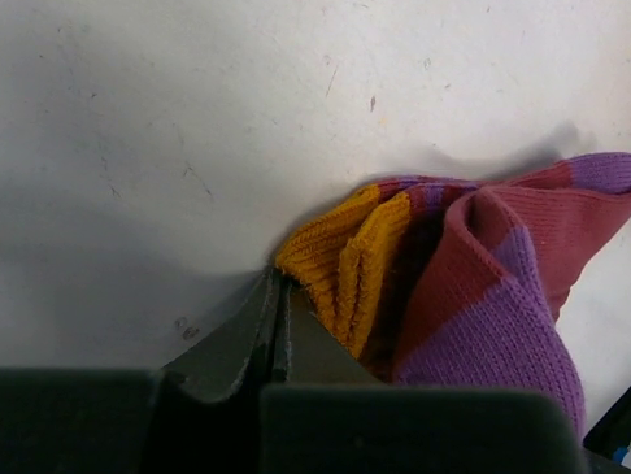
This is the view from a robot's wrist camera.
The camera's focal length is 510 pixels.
Tell me if pixel <461, 39> is nearer to the camera than 400 millimetres.
[a] No
[b] Yes
=> [b]
What's the z-distance of pixel <214, 195> from the camera?
[a] 128 millimetres
[b] 464 millimetres
[c] 197 millimetres
[d] 302 millimetres
=> [a]
Which is further off, pixel <49, 5> or pixel <368, 199>?
[a] pixel <49, 5>
[b] pixel <368, 199>
=> [b]
depth from camera for pixel <108, 182>
[a] 110 millimetres
[b] 61 millimetres
=> [a]
